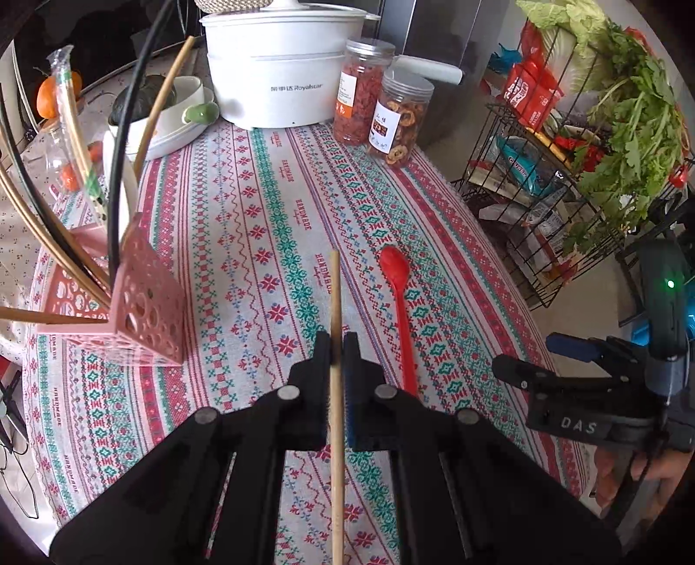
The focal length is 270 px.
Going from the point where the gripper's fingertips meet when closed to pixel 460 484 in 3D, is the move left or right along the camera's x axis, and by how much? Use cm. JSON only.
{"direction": "right", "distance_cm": 3.0}

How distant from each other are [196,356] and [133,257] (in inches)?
3.87

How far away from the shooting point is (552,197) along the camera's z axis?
312mm

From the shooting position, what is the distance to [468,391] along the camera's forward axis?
189 millimetres

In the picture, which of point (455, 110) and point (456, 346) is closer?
point (456, 346)

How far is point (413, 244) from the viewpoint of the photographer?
0.858 feet

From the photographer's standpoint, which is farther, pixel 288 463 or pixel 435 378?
pixel 435 378

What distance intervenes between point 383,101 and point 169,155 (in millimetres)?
290

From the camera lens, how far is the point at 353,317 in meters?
0.217

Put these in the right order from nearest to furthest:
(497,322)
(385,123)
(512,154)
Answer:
(497,322)
(385,123)
(512,154)

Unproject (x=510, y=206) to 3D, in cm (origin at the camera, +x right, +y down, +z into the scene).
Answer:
(29.9, -11.4, 37.6)

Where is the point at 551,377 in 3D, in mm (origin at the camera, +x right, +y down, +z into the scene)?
(124, 60, 108)

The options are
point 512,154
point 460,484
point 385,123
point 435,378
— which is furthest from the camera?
point 512,154

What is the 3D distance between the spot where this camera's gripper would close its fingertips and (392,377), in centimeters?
9.0

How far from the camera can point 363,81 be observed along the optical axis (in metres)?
0.252

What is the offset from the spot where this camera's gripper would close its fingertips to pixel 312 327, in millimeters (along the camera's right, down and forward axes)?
(-18, 8, 78)

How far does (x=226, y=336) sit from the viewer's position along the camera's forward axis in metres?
0.197

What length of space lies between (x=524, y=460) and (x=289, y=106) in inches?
14.87

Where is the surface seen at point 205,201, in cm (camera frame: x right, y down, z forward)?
(-14.3, -7.9, 26.1)

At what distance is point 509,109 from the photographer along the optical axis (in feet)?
0.933

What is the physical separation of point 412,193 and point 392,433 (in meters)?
0.286

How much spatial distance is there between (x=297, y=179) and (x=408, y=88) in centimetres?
16.1

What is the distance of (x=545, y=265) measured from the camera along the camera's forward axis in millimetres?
345

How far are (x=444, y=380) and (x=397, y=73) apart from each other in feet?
1.024

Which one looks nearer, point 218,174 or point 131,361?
point 131,361

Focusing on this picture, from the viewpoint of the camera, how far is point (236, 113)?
0.303 m

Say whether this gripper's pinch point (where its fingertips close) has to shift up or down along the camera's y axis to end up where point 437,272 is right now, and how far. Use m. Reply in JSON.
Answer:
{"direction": "up", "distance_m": 0.035}
